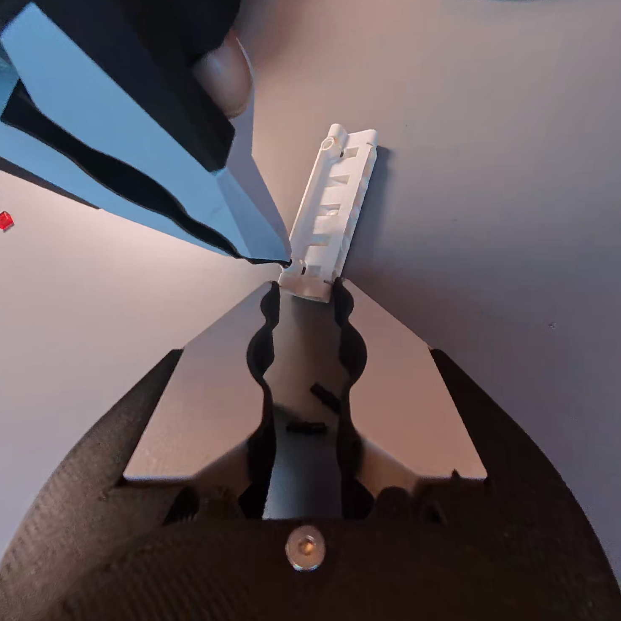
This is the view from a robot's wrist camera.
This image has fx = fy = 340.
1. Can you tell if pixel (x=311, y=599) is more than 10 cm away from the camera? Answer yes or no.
No.
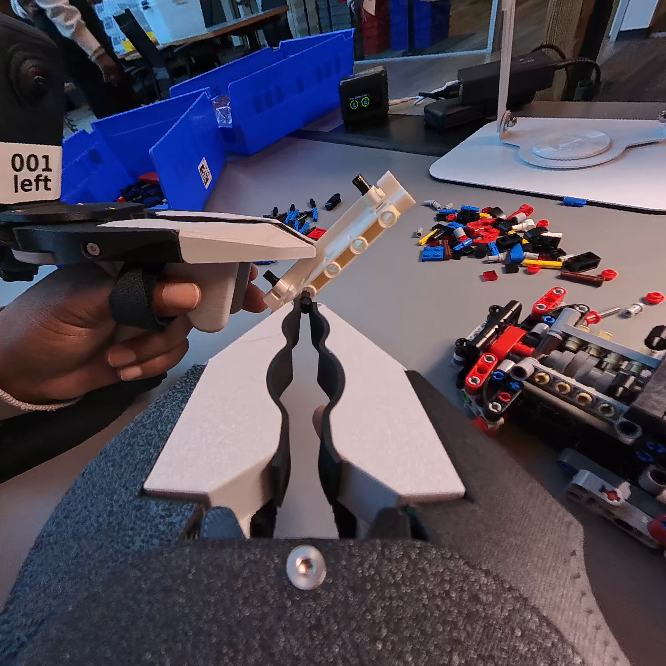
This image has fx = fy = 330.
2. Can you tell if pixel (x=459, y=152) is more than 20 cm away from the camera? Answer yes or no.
Yes.
